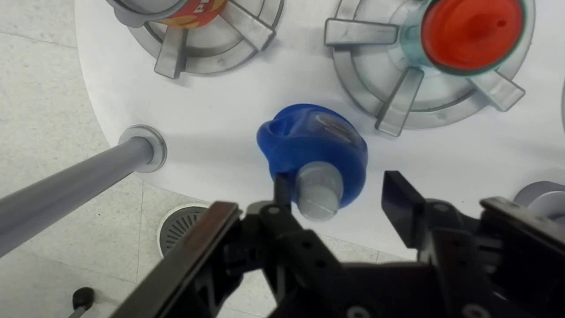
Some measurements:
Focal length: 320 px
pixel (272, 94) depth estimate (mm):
280
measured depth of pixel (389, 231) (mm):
315
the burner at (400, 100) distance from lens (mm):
251
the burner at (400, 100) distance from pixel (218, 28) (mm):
155
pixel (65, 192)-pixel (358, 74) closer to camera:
pixel (65, 192)
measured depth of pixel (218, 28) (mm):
259
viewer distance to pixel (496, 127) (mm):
265
